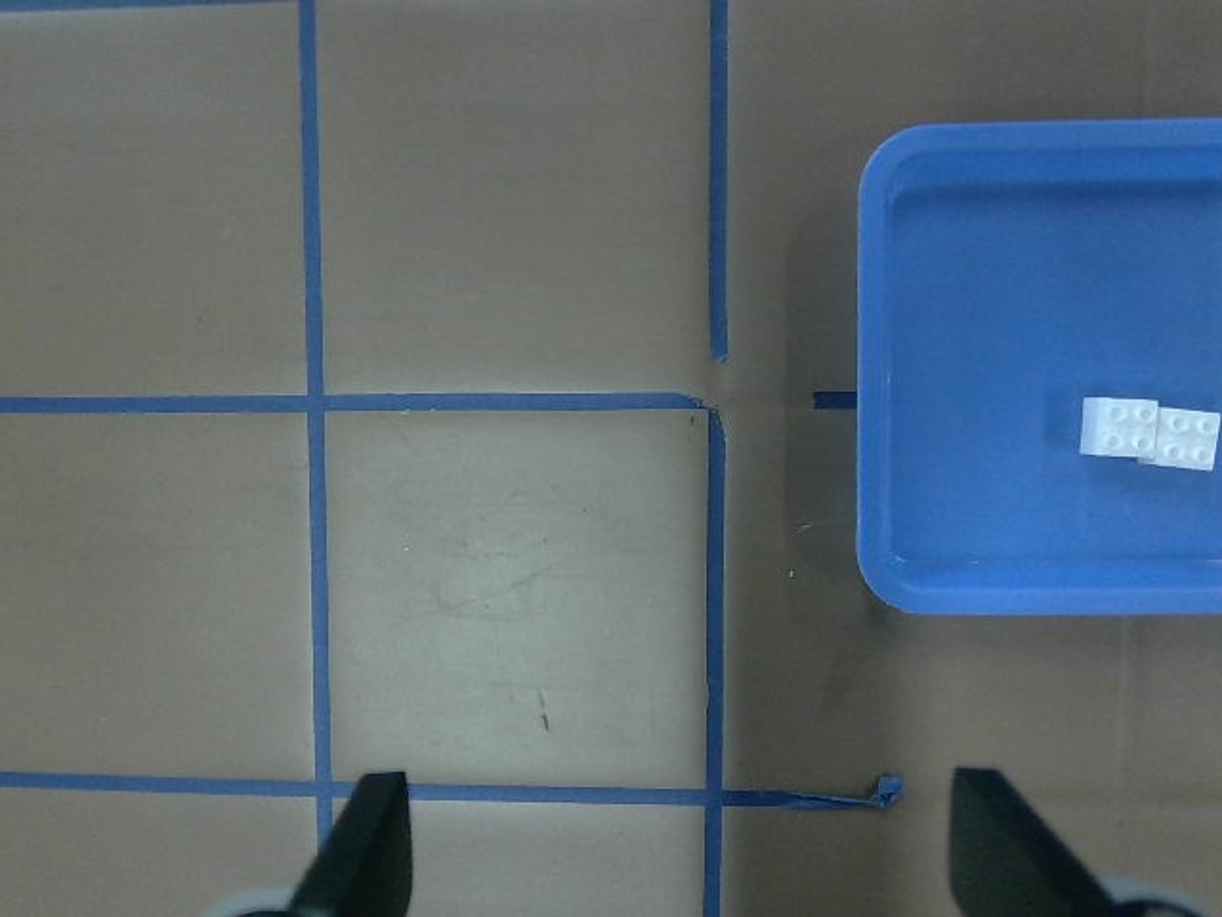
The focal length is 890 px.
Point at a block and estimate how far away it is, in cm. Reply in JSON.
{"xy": [1117, 425], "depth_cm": 49.0}
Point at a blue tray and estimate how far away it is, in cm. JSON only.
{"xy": [1041, 258], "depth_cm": 50.6}
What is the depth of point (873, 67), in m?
0.507
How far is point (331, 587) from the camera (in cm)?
54.5
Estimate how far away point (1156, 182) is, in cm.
50.0
